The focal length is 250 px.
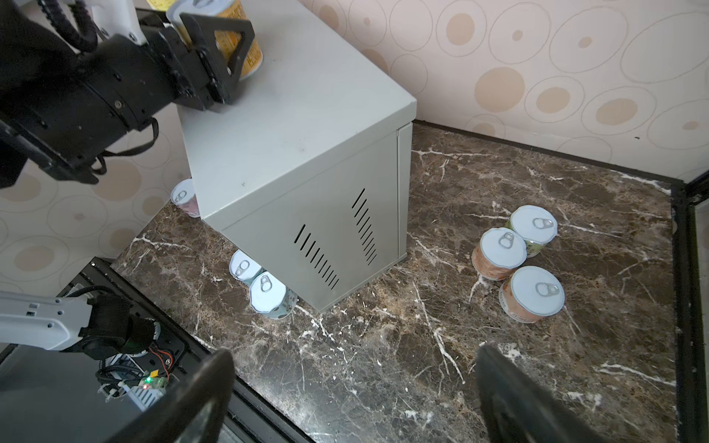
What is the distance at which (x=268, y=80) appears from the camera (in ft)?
0.922

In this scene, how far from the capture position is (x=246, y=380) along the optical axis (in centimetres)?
45.9

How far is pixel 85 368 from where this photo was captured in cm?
51.5

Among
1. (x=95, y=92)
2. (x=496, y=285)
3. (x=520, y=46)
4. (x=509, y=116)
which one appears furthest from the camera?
(x=509, y=116)

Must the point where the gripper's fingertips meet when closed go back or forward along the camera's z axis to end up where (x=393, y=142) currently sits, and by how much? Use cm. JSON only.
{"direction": "forward", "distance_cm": 15.7}

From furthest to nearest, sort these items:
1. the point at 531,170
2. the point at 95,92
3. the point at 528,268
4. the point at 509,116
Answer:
1. the point at 509,116
2. the point at 531,170
3. the point at 528,268
4. the point at 95,92

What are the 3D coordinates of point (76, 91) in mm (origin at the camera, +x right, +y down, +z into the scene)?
(-204, -87, 182)

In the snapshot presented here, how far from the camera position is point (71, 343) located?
0.384 meters

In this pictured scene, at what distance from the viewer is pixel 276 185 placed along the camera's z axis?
211mm

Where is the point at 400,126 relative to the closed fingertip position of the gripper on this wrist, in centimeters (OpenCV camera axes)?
(4.6, -13.4, 14.6)

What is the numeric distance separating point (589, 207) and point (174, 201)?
950mm

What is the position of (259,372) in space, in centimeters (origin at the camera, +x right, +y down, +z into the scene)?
(-17.6, 26.8, 46.2)

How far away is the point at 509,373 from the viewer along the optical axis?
77 millimetres

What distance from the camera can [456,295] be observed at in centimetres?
47.2

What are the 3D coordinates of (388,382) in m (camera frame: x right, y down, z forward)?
(0.058, 0.261, 0.423)

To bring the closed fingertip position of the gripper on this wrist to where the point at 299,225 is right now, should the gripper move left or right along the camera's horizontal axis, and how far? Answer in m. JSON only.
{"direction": "left", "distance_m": 0.058}

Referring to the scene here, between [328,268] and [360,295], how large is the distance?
6.07 inches

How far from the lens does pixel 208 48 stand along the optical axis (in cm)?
21.9

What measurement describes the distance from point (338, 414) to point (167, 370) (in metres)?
0.341

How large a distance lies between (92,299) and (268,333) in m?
0.296

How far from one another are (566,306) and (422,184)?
0.350 meters

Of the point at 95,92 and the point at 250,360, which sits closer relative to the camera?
the point at 95,92

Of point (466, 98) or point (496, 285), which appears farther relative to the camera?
point (466, 98)

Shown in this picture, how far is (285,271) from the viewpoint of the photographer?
0.317 m

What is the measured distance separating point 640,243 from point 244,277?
759 mm

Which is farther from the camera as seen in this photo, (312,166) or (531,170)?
(531,170)

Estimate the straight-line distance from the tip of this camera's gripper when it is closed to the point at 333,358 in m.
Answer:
0.408
